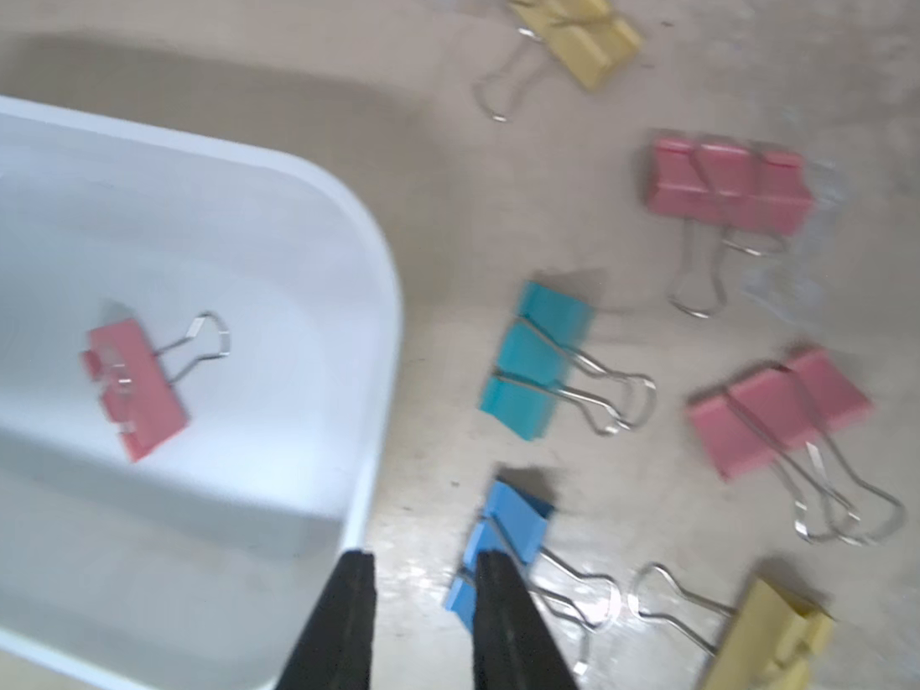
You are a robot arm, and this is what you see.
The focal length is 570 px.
sideways and vertical correction to aim the gripper at the yellow clip located at <760, 672>, in metres? Roughly is fine. Digits only. Positive means left and up.
Answer: [-0.12, -0.12]
By how much should the gripper move forward to bring its tips level with the pink binder clip located at <139, 399>, in metres? Roughly is fine. Digits only.
Answer: 0.13
Align with the pink binder clip located at <139, 399>: left or right?
Answer: left
Robot, how far forward along the tool axis is the yellow clip located at <760, 672> from your fingertips, in metres? Roughly is fine. Digits only.
Answer: 0.06
